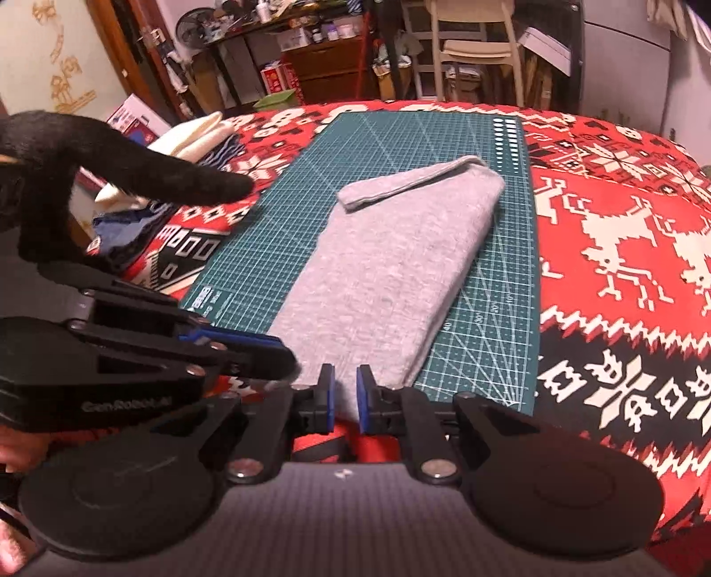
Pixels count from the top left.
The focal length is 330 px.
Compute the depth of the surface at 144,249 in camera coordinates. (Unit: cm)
37.4
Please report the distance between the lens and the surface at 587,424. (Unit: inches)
5.7
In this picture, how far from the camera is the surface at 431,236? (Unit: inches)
8.5
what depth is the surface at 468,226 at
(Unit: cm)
21.8
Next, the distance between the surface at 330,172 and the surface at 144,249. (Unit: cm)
26.0
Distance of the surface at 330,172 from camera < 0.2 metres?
No
